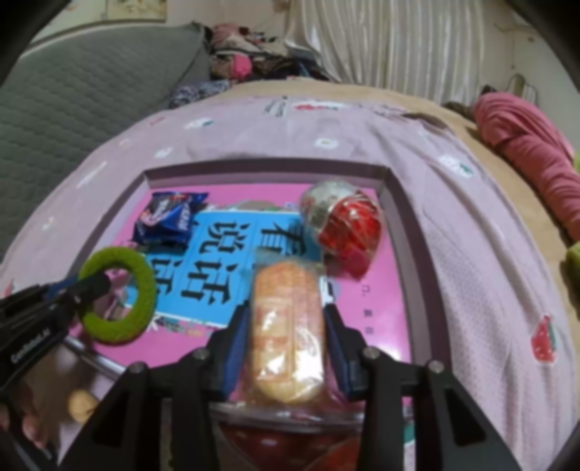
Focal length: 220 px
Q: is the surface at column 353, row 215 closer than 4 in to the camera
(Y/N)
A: N
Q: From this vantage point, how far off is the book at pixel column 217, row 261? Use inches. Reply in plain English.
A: The range from the camera to the book at pixel column 217, row 261 is 7 in.
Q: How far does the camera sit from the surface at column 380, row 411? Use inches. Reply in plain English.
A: The camera is separated from the surface at column 380, row 411 by 2 in.
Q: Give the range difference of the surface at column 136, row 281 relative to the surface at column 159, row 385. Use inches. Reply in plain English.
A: The distance from the camera to the surface at column 136, row 281 exceeds that to the surface at column 159, row 385 by 3 in.
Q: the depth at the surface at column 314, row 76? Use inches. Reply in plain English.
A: In camera coordinates, the surface at column 314, row 76 has a depth of 57 in.
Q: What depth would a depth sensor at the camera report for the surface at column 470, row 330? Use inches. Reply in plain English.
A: Along the camera's viewing axis, the surface at column 470, row 330 is 5 in out.
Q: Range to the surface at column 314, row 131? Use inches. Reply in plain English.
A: The surface at column 314, row 131 is at a depth of 13 in.
